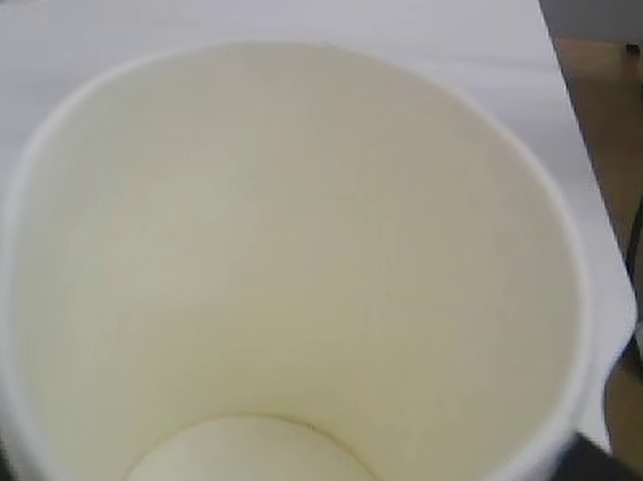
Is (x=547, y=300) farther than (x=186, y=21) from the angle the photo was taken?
No

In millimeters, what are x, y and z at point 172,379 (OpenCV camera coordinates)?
(-26, 24, 137)

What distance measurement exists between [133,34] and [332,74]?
38.2 cm

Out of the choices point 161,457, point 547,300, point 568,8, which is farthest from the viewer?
point 568,8

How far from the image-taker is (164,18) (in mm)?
476

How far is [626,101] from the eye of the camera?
6.490ft

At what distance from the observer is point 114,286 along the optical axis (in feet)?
0.375

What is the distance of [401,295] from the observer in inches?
4.86

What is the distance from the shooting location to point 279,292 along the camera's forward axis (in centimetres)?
13.4

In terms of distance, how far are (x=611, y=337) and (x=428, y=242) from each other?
0.225 m

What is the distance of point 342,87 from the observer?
10.9 centimetres

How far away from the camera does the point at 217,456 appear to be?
0.476 ft

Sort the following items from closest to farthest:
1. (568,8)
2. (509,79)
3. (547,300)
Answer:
(547,300), (509,79), (568,8)

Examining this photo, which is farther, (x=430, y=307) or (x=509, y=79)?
(x=509, y=79)

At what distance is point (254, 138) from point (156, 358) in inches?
1.68

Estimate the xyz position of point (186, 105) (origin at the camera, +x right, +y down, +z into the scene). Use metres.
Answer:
(-0.018, -0.019, 0.106)

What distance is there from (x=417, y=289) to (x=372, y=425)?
33 millimetres

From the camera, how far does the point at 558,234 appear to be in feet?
0.299

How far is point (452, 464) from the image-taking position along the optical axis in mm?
116

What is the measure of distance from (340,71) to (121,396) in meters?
0.063

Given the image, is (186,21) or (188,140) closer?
(188,140)

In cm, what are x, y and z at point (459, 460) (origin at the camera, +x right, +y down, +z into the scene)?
(1.9, 3.1, 11.4)

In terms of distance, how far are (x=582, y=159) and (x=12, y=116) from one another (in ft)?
0.937
